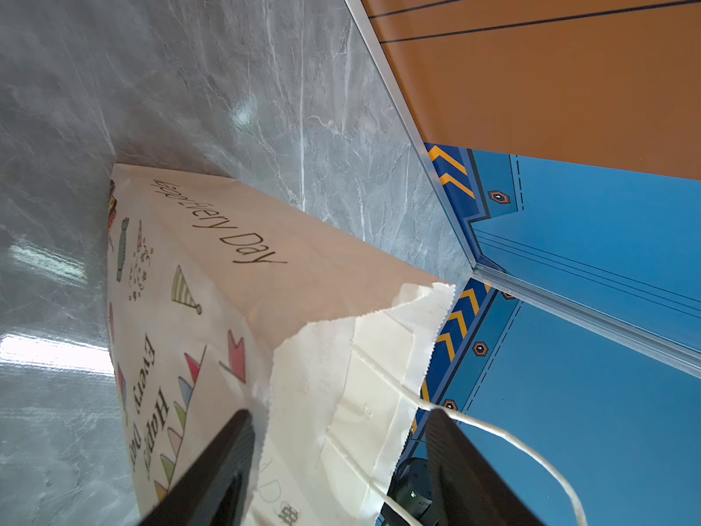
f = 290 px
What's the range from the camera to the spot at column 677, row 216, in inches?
16.5 inches
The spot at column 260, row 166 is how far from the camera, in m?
0.347 metres
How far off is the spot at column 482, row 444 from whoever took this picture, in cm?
86.1 centimetres
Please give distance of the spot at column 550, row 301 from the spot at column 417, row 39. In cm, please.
79.3 centimetres
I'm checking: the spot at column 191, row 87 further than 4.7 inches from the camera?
yes
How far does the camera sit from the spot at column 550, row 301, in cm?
87.9 centimetres
